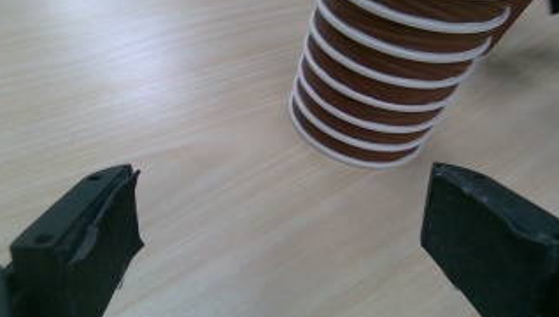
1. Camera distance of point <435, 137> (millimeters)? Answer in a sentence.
Point <435, 137> sits 258 mm from the camera.
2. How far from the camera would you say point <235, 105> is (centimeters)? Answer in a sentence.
The camera is separated from point <235, 105> by 24 cm.
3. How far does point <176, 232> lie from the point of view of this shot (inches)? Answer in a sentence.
Point <176, 232> sits 7 in from the camera.
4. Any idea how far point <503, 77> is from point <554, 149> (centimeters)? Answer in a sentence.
A straight line from point <503, 77> to point <554, 149> would be 8 cm long.
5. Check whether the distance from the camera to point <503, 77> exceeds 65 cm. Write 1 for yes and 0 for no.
0
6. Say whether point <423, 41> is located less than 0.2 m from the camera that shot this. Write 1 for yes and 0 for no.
1
